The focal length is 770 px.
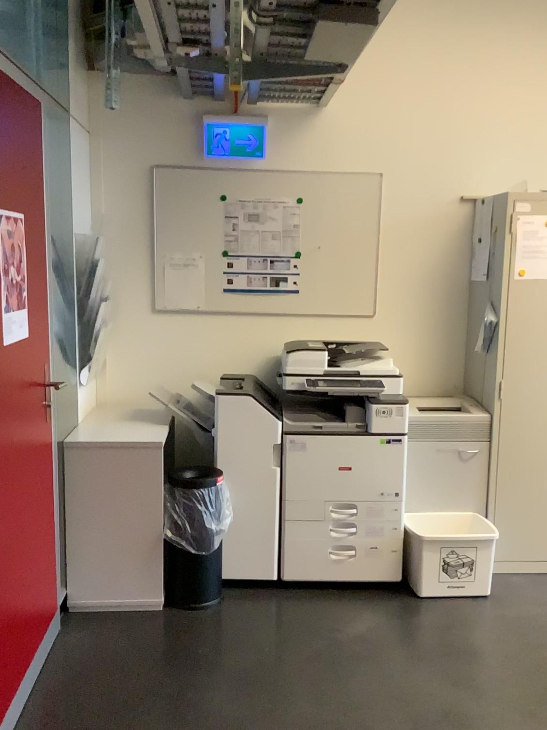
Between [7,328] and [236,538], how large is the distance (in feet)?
5.41

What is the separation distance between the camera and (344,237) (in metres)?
4.11

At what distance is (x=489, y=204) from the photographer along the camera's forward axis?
13.4 ft

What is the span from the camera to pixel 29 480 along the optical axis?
107 inches

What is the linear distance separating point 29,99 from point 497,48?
2509mm

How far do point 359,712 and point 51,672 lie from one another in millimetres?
1142

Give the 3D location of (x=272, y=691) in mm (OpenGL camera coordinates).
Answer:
(-4, -1177, -2753)

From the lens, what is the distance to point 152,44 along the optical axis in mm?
2903

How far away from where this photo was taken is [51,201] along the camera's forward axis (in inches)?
121

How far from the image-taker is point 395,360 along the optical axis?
13.8 ft

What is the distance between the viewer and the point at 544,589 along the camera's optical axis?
3.70 metres

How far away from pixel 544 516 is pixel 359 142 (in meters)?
2.14

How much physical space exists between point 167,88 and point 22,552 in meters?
2.48

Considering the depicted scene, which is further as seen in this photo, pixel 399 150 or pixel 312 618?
pixel 399 150

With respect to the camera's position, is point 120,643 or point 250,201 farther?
point 250,201

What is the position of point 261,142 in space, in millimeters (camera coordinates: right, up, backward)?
(-62, 1143, -4007)

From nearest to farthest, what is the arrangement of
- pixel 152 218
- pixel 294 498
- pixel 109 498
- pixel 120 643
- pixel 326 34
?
pixel 326 34 → pixel 120 643 → pixel 109 498 → pixel 294 498 → pixel 152 218

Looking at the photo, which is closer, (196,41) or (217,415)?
(196,41)

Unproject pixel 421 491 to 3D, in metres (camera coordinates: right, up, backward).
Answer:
(0.74, -0.63, -3.84)

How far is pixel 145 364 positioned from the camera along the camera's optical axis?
415 centimetres

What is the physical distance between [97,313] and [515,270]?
2.03 m

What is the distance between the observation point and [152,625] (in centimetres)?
325

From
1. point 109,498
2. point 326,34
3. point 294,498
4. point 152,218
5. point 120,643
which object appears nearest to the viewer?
point 326,34
